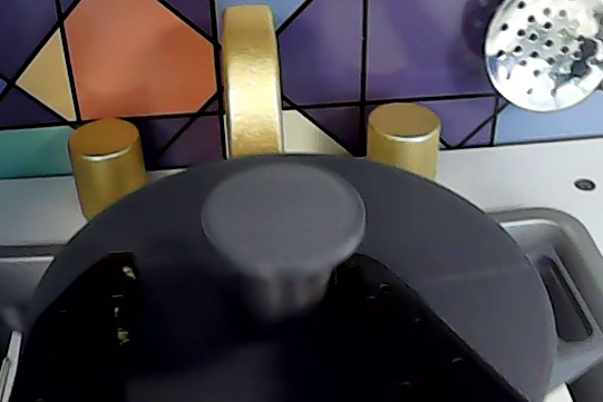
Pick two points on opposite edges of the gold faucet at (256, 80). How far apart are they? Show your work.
True size ≈ 1.6 cm
Endpoints: (223, 82), (279, 79)
Apparent size = sqrt((279 - 223)^2 + (82 - 79)^2) = 56 px
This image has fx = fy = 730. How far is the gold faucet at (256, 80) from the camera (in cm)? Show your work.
Depth = focal length * true size / apparent size = 730 * 1.6 / 56 = 20.9 cm
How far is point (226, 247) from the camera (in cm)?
10.3
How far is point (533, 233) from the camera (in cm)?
25.9
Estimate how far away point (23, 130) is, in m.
0.292
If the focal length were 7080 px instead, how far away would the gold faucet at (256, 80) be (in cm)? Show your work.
Depth = focal length * true size / apparent size = 7080 * 1.6 / 56 = 202.3 cm
